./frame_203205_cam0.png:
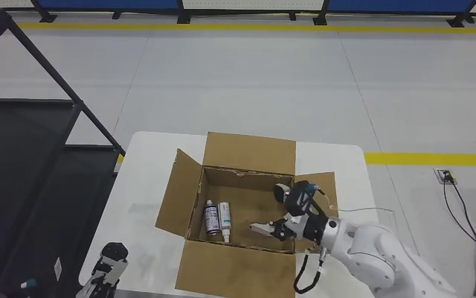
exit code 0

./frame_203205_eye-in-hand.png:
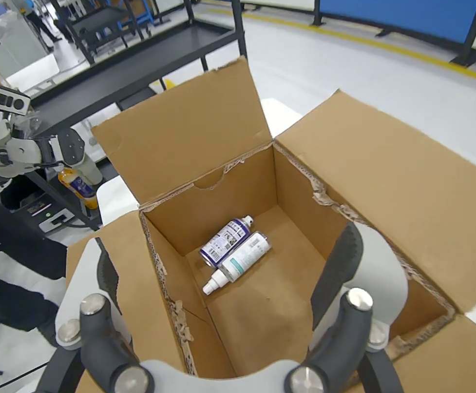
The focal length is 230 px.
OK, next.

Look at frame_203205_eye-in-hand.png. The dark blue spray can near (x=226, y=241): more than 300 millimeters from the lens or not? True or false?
True
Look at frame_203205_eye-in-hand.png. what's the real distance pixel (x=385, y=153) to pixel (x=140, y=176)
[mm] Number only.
318
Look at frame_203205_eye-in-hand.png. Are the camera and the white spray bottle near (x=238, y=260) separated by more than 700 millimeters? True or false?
False
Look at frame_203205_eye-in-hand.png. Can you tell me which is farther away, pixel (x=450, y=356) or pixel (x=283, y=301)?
pixel (x=283, y=301)
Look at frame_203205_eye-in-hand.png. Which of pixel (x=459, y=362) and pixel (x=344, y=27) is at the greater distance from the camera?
pixel (x=344, y=27)
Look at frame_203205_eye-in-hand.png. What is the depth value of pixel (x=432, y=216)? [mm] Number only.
231
